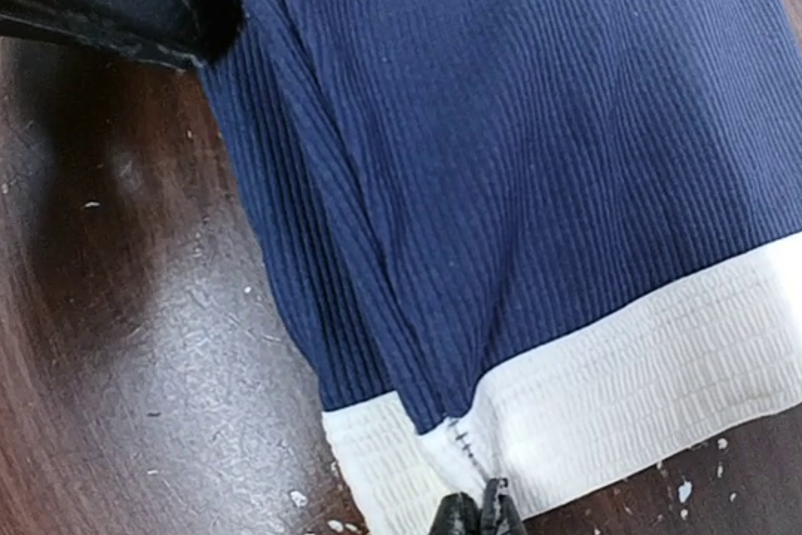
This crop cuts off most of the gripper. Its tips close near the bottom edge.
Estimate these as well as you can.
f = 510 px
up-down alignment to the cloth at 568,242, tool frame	Up: 4.6 cm.
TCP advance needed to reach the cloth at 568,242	3.3 cm.
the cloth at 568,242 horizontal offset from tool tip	Right: 1.9 cm.
